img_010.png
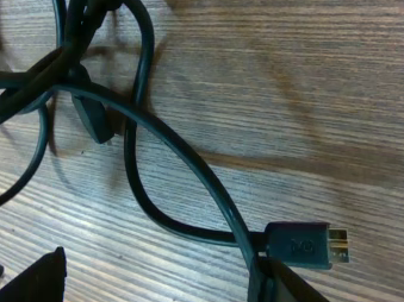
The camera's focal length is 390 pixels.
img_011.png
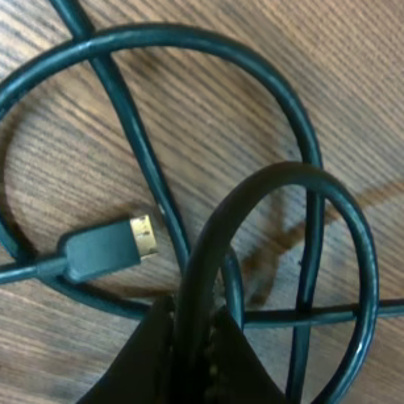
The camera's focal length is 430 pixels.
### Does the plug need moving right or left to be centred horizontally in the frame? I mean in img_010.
left

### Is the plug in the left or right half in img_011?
left

